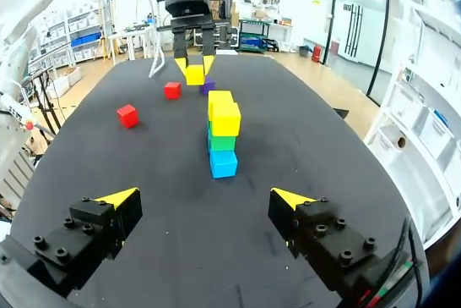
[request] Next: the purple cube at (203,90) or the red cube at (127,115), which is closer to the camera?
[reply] red cube
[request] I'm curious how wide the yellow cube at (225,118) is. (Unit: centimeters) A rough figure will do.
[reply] 3
